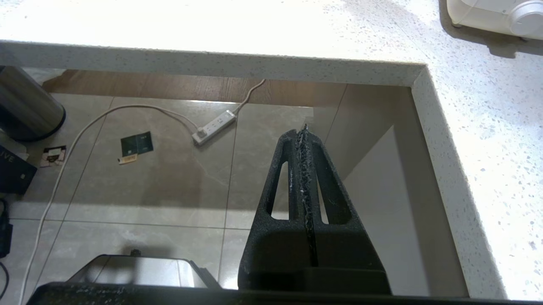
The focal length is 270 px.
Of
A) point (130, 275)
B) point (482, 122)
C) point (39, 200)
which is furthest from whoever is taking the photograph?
point (39, 200)

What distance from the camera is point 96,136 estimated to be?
1.20 meters

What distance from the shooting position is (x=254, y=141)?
1229mm

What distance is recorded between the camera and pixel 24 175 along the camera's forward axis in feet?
3.43

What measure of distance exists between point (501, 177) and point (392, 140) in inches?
7.29

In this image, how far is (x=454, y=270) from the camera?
27.3cm

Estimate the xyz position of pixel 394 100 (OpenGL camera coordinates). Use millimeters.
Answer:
(183, 80, -412)

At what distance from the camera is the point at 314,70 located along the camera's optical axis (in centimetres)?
31.0

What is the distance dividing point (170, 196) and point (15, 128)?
69.6cm

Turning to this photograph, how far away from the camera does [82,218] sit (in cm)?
102.1

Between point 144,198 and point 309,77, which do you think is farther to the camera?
point 144,198

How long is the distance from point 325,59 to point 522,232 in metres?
0.23

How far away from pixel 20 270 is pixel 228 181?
0.76 meters

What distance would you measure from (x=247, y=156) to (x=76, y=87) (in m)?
0.93

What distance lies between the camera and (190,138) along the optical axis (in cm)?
122.1

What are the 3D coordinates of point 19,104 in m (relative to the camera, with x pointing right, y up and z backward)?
(-0.984, 0.188, -1.051)

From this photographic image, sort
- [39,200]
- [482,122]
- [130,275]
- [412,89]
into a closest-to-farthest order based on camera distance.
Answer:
[482,122], [412,89], [130,275], [39,200]

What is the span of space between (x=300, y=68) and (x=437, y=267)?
271 millimetres

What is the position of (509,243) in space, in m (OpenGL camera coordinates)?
(0.182, -0.070, -0.209)

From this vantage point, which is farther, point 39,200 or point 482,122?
point 39,200

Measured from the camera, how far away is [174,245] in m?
0.99

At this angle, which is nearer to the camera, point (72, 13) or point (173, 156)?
point (72, 13)

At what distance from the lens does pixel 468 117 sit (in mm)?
266
